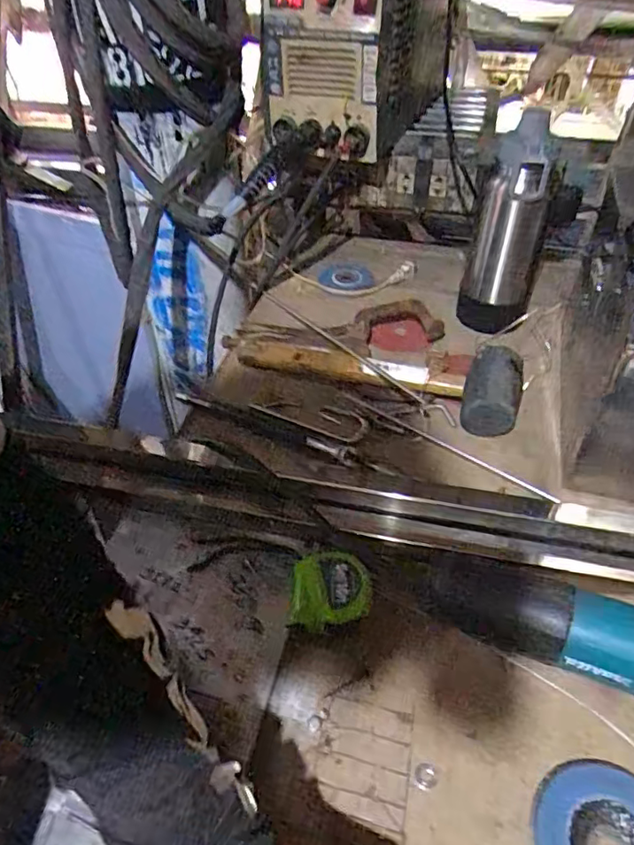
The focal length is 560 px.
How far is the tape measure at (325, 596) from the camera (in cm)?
47.0
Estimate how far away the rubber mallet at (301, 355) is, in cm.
68.6
